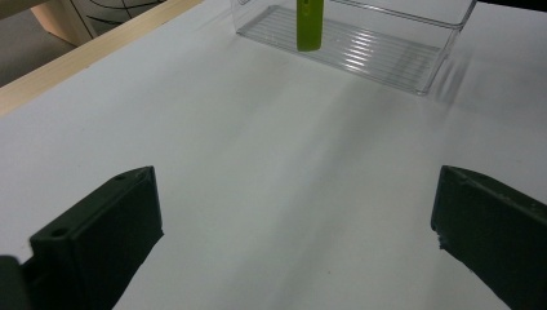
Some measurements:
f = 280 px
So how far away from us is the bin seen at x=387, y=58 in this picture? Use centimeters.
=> 33
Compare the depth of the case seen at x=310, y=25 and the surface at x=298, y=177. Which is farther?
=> surface at x=298, y=177
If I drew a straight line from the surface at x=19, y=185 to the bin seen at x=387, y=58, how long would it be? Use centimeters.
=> 39
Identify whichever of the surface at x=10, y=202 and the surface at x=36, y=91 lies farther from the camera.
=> surface at x=36, y=91
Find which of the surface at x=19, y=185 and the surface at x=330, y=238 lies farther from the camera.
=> surface at x=19, y=185
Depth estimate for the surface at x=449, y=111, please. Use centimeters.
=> 28
